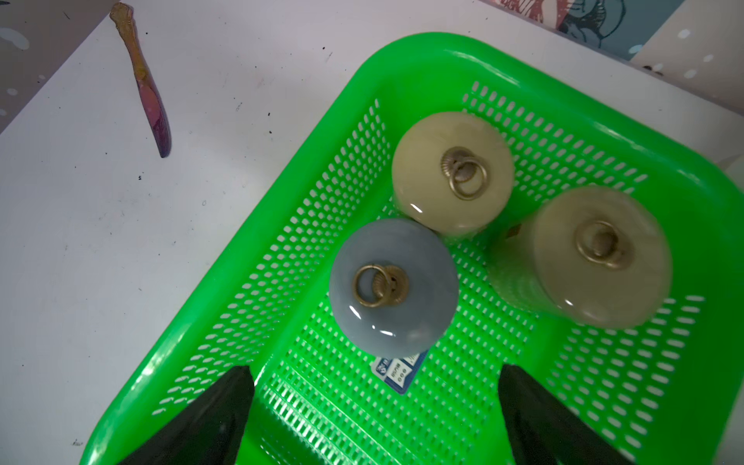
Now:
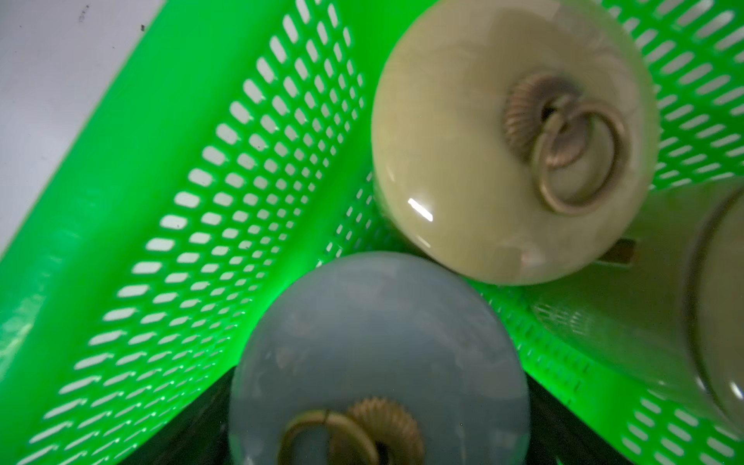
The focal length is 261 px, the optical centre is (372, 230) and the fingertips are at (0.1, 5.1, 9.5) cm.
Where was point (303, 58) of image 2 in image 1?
[363, 137]
